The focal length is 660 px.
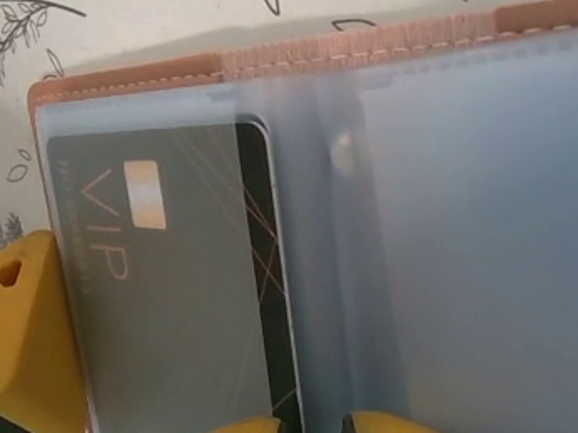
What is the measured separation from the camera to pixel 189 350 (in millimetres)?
103

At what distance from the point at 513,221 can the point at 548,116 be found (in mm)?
13

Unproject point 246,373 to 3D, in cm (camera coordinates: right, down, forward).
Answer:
(-0.6, 2.3, 9.7)

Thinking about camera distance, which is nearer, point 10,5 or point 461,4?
point 461,4

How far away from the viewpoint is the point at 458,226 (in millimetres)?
79

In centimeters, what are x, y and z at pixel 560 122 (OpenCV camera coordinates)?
(3.0, -1.0, 7.1)

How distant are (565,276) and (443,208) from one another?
1.6 cm

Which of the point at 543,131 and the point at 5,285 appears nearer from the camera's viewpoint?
the point at 543,131

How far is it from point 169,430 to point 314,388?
0.033 meters

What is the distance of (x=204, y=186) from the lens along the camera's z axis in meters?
0.095

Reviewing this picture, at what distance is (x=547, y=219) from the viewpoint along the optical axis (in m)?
0.073

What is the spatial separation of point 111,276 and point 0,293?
0.022 meters

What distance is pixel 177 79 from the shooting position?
108 millimetres

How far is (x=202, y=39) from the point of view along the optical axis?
109 mm

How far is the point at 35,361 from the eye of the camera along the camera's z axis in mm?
113

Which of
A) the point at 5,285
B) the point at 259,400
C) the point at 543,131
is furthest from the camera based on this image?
the point at 5,285

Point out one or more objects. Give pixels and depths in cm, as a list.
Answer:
- VIP card [169, 293]: 10.3 cm

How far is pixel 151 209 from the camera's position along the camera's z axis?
4.01 inches
